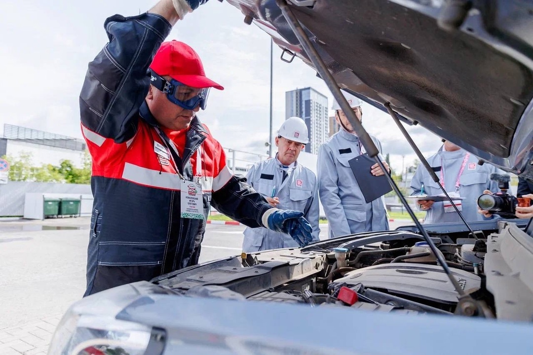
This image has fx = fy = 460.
[INFO] physical length of the clipboard near [433, 197]: 1.0 feet
[INFO] the red baseball cap near [181, 65] actual length: 0.9 feet
[INFO] Euclidean the clipboard near [433, 197]–the lanyard near [177, 153]: 4.4 feet
[INFO] measured depth of the red baseball cap near [181, 65]: 5.4 feet
